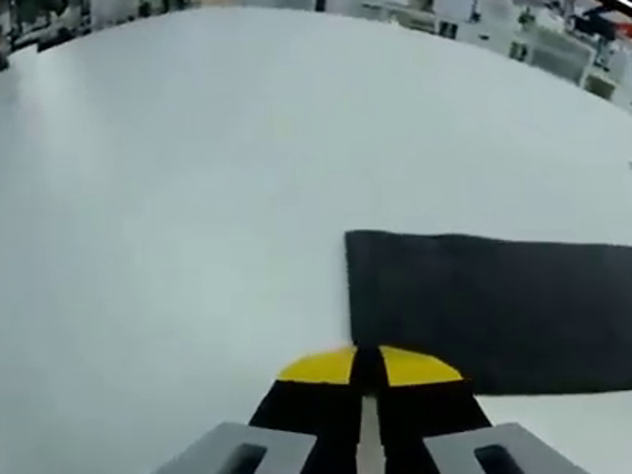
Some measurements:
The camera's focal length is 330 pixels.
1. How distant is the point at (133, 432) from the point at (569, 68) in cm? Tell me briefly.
It comes to 240.5 cm.
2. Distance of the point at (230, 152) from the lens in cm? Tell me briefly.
The camera is 23.9 cm from the point at (230, 152).
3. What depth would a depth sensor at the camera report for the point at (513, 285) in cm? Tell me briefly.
The depth is 15.5 cm.
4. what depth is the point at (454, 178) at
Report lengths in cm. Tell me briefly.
The depth is 22.9 cm.
